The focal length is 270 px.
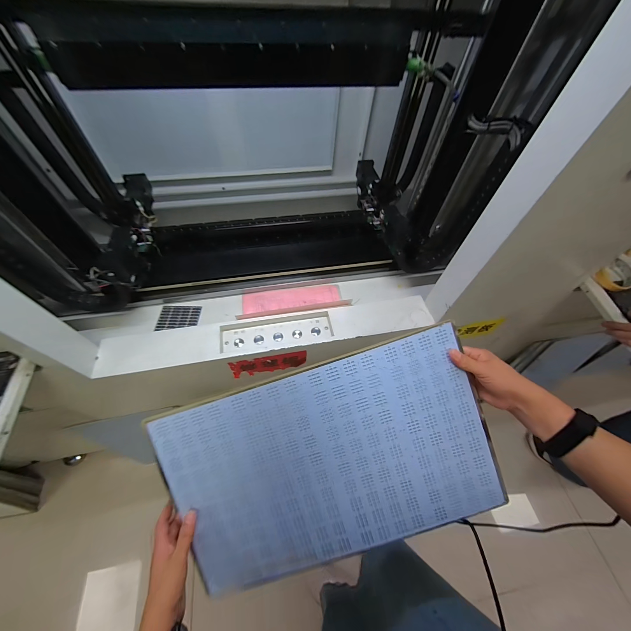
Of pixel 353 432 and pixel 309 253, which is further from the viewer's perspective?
pixel 309 253

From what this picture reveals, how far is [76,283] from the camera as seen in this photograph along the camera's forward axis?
679 mm

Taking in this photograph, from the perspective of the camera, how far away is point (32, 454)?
95.5cm

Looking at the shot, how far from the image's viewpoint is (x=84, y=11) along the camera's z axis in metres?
0.398

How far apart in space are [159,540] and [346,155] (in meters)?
1.177

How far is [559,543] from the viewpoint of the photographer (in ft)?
3.896

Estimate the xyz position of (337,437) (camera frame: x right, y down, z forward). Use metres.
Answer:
(0.034, 0.185, 0.404)

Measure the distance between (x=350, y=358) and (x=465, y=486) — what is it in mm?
269

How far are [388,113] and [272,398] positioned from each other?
3.320 ft

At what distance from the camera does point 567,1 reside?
49.3 centimetres

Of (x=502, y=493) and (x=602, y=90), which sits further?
(x=502, y=493)

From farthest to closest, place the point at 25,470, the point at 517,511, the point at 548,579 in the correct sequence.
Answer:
the point at 517,511 > the point at 548,579 > the point at 25,470

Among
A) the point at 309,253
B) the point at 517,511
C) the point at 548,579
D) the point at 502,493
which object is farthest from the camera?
the point at 517,511

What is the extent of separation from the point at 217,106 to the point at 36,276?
0.701 metres

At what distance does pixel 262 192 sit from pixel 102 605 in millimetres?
1880

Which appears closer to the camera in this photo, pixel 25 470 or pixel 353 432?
pixel 353 432

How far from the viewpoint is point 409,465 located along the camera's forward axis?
41.0 centimetres

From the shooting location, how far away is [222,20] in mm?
434

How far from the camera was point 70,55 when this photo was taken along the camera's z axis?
16.60 inches

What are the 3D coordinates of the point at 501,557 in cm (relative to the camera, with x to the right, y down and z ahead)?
(97.4, 126.5, 139.1)

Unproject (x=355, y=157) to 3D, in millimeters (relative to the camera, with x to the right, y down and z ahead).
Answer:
(155, -608, 1026)

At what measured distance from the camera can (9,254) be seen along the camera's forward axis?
52.0 centimetres

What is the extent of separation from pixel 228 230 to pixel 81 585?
1.629m
